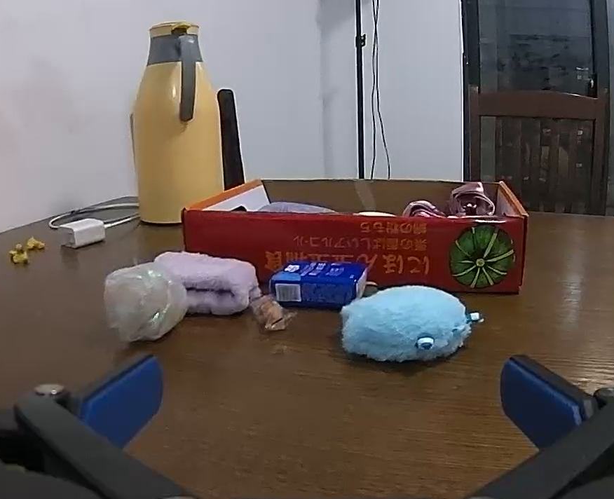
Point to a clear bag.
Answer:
(141,302)

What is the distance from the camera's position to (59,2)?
0.85 metres

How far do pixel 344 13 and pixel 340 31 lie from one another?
8.3 cm

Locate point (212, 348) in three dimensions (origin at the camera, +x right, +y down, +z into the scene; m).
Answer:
(-0.069, 0.072, 0.367)

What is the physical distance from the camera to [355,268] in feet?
1.51

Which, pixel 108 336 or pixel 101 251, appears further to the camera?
pixel 101 251

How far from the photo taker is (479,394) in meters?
0.29

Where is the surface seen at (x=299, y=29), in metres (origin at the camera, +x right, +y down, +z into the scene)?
(-0.036, -0.866, 1.920)

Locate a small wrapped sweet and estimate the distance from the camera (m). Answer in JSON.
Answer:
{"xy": [273, 315], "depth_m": 0.394}

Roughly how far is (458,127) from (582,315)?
5.864ft

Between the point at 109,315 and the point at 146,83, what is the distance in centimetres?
49.7

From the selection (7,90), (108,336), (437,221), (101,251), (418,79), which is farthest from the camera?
(418,79)

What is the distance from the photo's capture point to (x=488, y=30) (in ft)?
6.55

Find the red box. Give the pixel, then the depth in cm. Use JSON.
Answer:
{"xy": [359, 256], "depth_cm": 46.9}

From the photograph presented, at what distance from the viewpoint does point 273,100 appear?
178.3cm

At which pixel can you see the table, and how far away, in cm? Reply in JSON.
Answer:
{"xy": [576, 291], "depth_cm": 43.6}

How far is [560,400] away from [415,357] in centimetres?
23.7

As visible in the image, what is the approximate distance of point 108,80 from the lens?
3.342 feet

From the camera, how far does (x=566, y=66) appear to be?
1910 millimetres

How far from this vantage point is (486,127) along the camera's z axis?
1.36 m

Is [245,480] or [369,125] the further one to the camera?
[369,125]
